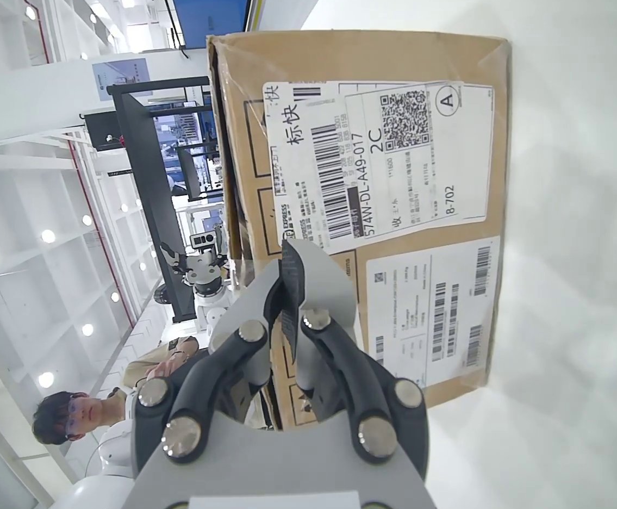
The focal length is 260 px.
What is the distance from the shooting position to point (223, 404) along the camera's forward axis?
7.0cm

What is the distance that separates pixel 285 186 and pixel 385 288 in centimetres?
8.2

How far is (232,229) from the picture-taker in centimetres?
13.3

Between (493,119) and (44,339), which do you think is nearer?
(493,119)

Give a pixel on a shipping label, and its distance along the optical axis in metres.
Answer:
(376, 159), 0.133 metres

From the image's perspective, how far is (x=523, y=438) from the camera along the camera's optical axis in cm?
18.1

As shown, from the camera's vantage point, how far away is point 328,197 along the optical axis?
0.432 ft

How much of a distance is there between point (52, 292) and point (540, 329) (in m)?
5.591

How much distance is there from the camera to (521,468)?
0.609 feet

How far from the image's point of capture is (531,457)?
0.176 meters

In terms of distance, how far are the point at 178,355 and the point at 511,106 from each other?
43.64 inches

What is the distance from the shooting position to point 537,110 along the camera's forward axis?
0.129 m

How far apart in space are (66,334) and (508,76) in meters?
5.676

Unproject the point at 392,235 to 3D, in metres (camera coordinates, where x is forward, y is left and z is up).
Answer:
(0.147, -0.046, 0.010)

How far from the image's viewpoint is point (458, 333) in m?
0.181

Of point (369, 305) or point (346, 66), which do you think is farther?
point (369, 305)

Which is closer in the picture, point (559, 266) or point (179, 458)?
point (179, 458)

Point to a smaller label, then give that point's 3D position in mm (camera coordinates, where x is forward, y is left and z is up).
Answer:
(434, 306), at (168, -78, -33)

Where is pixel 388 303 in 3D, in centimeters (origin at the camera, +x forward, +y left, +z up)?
(15.9, -4.7, -3.0)
